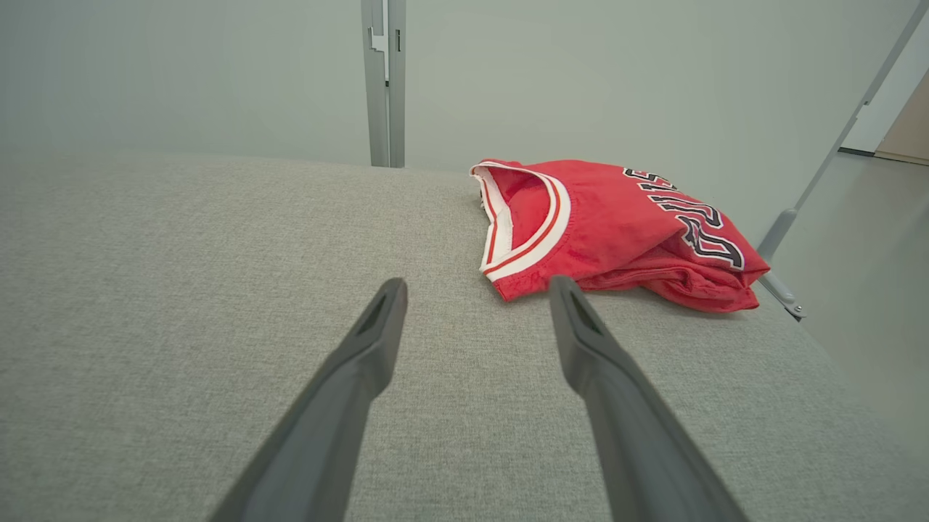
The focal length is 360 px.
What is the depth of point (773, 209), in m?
0.88
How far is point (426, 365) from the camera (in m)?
0.22
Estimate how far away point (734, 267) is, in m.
0.27
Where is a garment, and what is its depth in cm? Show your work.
Location: (595, 223)
Endpoints: (488, 227), (746, 241)
Size in the image = √((746 − 488)² + (241 − 227)²) = 258 px
Actual size ≈ 20.2 cm
Distance from the camera = focal length × actual size / size in the image = 360 × 20.2 / 258 = 28.2 cm
